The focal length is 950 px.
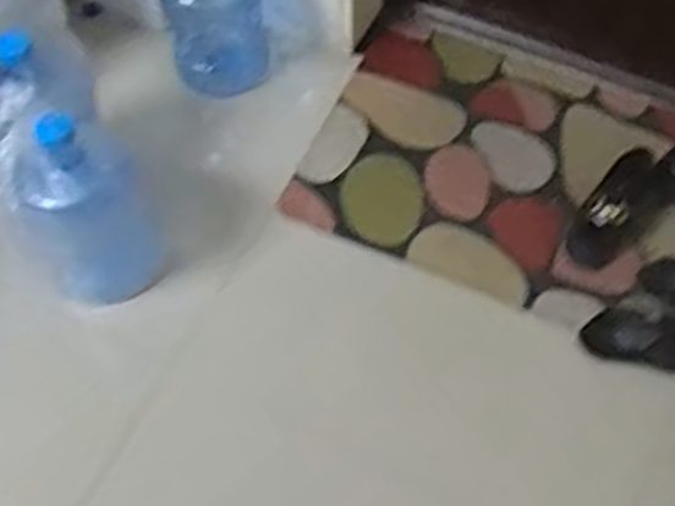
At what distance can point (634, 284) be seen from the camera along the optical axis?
5.276 feet

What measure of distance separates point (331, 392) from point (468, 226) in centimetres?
39.5

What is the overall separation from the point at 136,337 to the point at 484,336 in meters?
0.606

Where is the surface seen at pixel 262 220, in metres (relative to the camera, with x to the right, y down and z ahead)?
(-0.136, -0.059, 1.723)

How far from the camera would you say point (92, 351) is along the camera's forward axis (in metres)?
1.629

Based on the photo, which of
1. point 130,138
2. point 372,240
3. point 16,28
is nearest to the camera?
point 16,28

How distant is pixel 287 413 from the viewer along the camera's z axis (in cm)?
176.8

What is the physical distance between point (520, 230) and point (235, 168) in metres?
0.637

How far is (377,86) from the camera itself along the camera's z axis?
6.158 ft

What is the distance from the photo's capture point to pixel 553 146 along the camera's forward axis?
1.751 meters

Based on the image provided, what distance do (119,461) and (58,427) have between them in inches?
4.63

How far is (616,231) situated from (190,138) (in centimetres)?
86.3

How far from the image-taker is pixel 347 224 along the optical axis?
171.2 centimetres

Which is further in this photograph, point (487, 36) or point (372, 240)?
point (487, 36)

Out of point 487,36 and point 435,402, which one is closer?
point 435,402

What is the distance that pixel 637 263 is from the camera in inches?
63.59

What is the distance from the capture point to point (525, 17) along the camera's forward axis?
191.9 centimetres

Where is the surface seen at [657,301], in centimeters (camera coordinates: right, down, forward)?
(52.6, 7.9, 155.5)

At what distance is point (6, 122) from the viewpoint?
4.974 feet

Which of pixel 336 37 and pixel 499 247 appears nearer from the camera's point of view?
pixel 499 247

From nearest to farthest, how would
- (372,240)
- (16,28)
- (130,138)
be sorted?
(16,28), (372,240), (130,138)

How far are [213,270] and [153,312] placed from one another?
0.127 meters

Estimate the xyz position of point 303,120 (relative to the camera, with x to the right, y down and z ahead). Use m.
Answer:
(-0.072, -0.286, 2.042)
